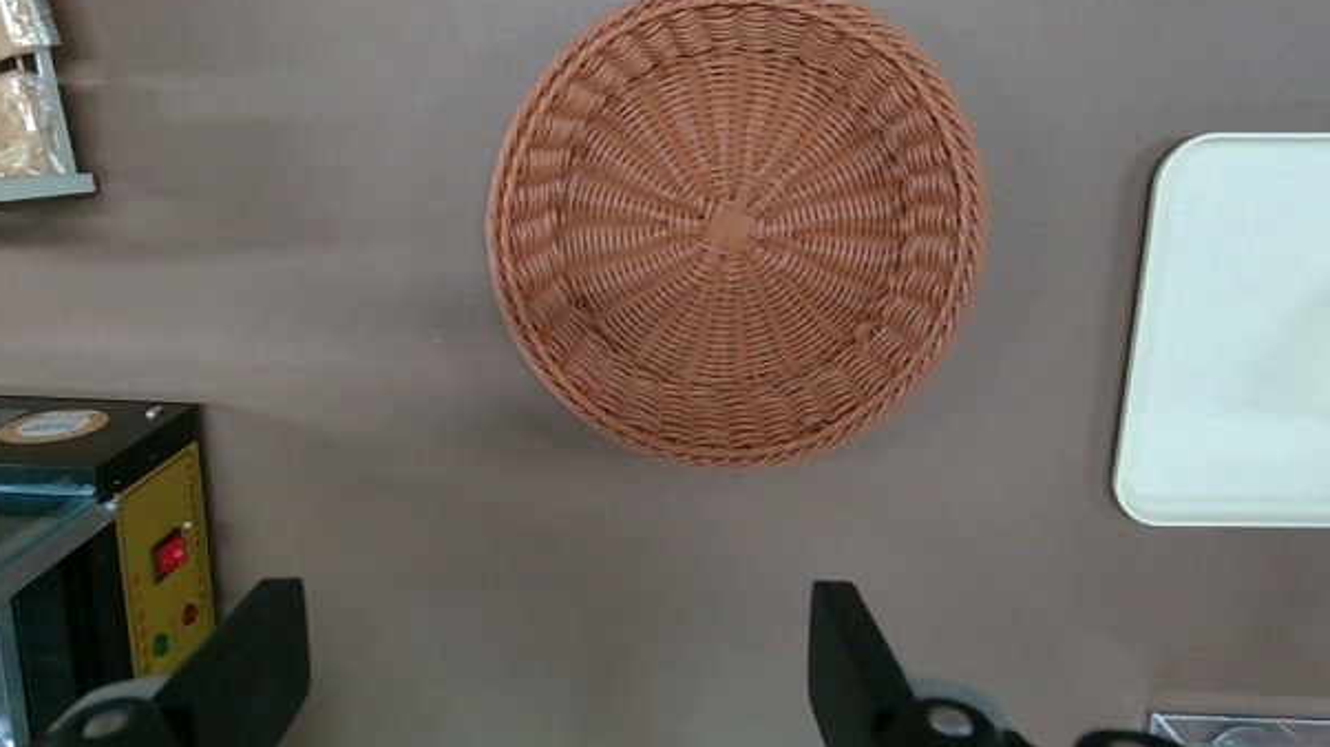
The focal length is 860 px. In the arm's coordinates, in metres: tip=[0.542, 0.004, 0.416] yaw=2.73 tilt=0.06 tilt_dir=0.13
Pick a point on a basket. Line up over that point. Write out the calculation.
Basket: at (734, 219)
Spot straight below the gripper: (636, 278)
Gap right in the picture ≈ 0.063 m
Gap up in the picture ≈ 0.037 m
Picture right, in the arm's axes = (cos(yaw), sin(yaw)) = (cos(2.73), sin(2.73)) = (-0.916, 0.400)
Picture up, in the arm's axes = (-sin(yaw), cos(yaw)) = (-0.400, -0.916)
Move = gap right · picture right + gap up · picture up = 0.063 · (-0.916, 0.400) + 0.037 · (-0.400, -0.916) = (-0.073, -0.009) m
Target = tip + move = (0.542, 0.004) + (-0.073, -0.009) = (0.469, -0.005) m
Distance to move = √((-0.073)² + (-0.009)²) = 0.074 m
Lined up before the move (within 0.02 m)? 0.074 ≥ 0.02, so no
